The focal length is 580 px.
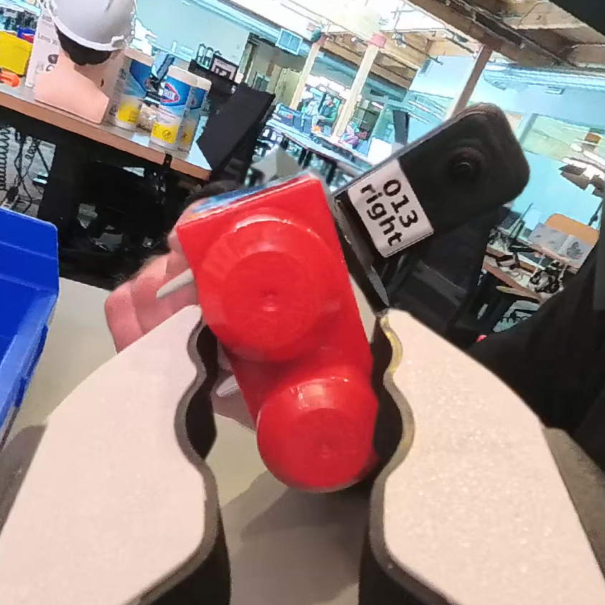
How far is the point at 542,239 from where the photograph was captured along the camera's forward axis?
10.902 feet

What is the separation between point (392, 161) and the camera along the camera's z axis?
0.280 m

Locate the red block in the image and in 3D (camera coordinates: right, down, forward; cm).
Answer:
(284, 330), at (-0.4, 0.6, 11.2)

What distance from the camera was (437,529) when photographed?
0.072 m

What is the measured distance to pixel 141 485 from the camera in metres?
0.078
